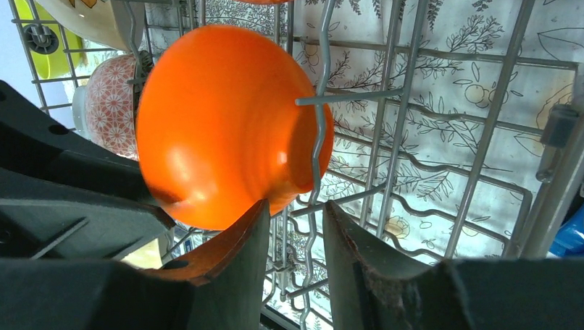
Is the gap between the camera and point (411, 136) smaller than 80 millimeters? no
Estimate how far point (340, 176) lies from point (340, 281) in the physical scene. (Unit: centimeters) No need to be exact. They're about 14 centimeters apart.
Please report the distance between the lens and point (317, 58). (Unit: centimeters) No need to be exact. Depth: 21 centimeters.
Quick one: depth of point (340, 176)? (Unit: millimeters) About 225 millimeters.
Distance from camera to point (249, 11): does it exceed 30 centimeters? no
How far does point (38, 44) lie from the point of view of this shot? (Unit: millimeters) 334 millimeters.
